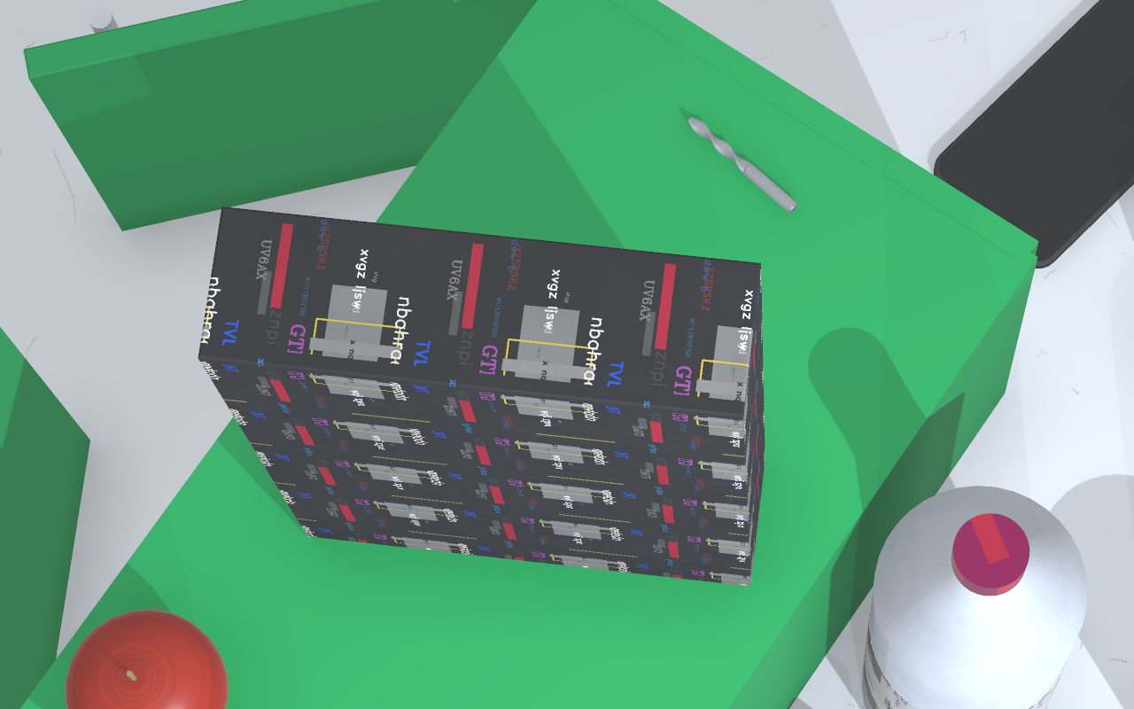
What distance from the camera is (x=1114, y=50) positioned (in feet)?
5.797

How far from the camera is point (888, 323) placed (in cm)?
150.6

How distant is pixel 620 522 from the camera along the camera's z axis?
1.389 meters

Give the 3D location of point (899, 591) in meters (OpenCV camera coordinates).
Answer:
(0.136, 0.097, 1.457)

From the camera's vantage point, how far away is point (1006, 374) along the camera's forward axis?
1.687m

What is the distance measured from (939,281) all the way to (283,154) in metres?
0.368

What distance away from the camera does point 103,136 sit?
64.75 inches

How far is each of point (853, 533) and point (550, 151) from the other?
20.9cm

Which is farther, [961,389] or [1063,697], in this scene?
[1063,697]

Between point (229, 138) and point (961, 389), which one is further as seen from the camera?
point (229, 138)

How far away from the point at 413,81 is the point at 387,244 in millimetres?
450

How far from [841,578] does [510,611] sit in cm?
16.4

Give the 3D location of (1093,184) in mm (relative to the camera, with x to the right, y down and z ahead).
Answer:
(258, -83, 1750)

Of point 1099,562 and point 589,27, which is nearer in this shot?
point 589,27

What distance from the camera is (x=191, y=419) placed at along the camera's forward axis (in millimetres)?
1754

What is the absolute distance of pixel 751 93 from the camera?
1.536m

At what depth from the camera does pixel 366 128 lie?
1710 millimetres

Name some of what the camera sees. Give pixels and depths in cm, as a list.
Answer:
- box (496, 391): 120.8 cm
